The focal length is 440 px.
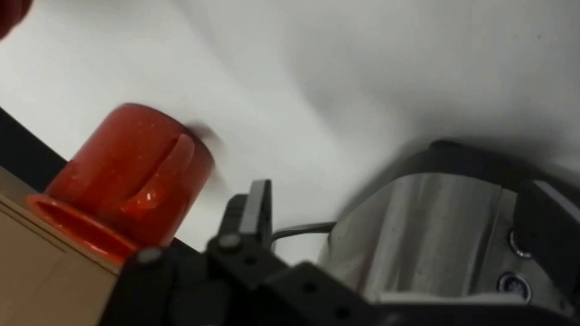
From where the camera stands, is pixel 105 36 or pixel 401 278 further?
pixel 105 36

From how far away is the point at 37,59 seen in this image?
1.006 feet

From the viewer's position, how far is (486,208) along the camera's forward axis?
0.520 ft

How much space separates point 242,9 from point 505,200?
0.421 ft

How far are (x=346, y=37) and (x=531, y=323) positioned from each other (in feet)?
0.39

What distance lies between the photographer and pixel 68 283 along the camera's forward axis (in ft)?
3.16

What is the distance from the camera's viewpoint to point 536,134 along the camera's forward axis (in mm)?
169

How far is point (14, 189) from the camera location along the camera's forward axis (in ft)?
2.57

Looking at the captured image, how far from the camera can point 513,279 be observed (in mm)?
149

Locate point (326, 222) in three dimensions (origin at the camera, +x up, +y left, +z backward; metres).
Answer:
(-0.042, -0.026, -0.321)

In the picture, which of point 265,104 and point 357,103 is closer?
point 357,103

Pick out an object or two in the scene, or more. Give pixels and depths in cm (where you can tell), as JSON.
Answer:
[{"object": "toaster", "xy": [428, 225], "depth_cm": 16.2}, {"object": "cord", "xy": [300, 229]}]

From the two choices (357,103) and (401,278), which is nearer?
(401,278)

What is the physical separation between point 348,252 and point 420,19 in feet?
0.32

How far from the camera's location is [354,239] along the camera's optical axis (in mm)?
189

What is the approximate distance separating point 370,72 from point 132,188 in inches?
6.19

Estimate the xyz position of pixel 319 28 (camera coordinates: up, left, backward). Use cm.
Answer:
(5.4, -1.2, -17.5)

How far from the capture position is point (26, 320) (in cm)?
94.1
